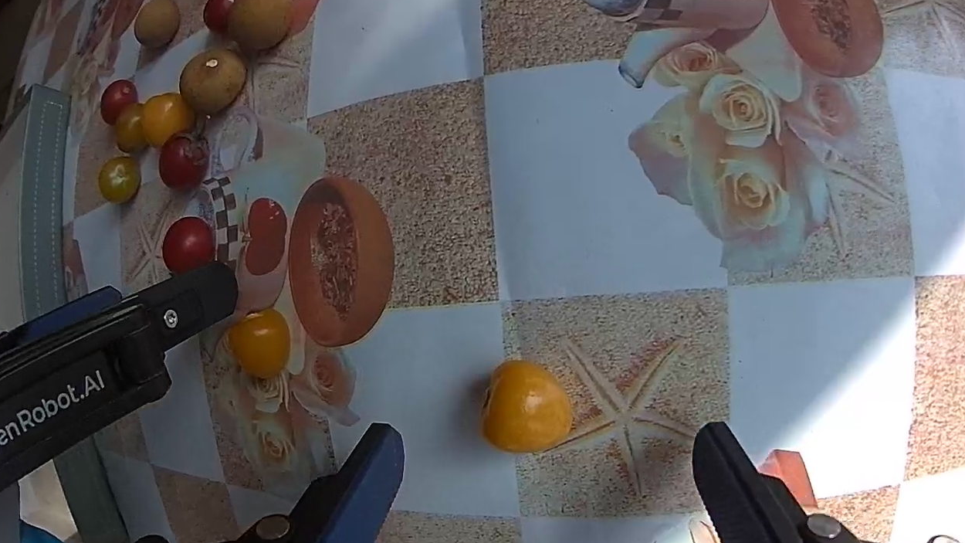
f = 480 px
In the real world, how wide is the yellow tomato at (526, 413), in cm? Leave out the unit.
2.2

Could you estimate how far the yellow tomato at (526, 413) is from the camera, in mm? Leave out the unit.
114

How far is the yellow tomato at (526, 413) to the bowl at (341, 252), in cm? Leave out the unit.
7.6

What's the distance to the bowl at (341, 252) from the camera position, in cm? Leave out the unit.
13.8

